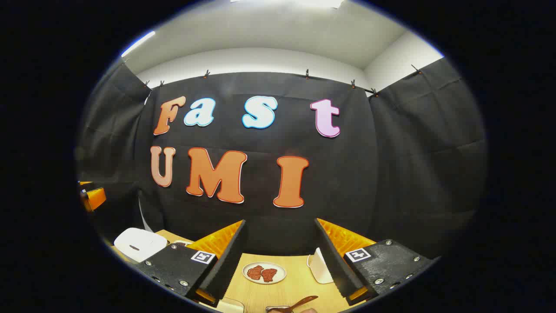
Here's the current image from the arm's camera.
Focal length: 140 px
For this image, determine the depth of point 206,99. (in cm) Somewhere near 77.6cm.
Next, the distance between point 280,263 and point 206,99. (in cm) Around 124.4cm.
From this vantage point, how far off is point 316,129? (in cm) It's about 78.0cm away.
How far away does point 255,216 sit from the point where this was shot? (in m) Around 0.695m.
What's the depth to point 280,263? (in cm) 56.4cm from the camera.
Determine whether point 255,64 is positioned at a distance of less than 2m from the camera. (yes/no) Yes
